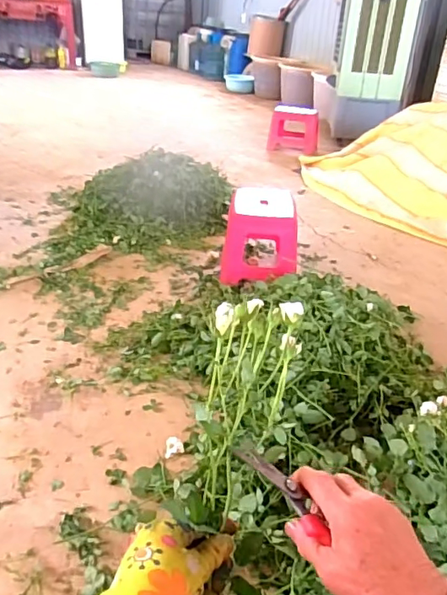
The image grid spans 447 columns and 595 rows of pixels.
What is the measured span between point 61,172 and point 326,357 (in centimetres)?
210.2

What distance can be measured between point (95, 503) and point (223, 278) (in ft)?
3.019

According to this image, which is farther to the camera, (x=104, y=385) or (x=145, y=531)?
(x=104, y=385)

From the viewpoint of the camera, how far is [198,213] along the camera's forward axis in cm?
211.5

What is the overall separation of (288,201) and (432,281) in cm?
60.7

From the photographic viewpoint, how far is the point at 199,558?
0.404m

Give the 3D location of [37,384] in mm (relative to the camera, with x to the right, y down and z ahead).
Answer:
(-452, 213, 1236)

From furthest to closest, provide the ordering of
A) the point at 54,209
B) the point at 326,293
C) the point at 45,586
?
1. the point at 54,209
2. the point at 326,293
3. the point at 45,586

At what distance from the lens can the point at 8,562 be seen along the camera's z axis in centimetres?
83.4

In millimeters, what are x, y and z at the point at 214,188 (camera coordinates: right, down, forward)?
(-37, -465, 2178)

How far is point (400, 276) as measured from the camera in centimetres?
184.7

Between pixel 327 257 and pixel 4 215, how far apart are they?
1.364m

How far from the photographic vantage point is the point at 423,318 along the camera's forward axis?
1.635m

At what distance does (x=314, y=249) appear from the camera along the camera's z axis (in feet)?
6.582

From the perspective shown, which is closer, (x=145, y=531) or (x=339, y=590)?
(x=339, y=590)

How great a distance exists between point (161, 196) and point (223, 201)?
26.6 centimetres

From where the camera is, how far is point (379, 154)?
8.590 feet

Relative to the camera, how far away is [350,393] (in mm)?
1152

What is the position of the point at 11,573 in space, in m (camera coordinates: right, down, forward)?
(-0.346, 0.451, 0.820)

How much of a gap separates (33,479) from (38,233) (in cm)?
123.9

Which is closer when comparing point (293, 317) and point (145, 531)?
point (145, 531)

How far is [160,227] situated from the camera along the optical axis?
80.89 inches

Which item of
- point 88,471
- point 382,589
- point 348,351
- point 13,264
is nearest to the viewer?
point 382,589
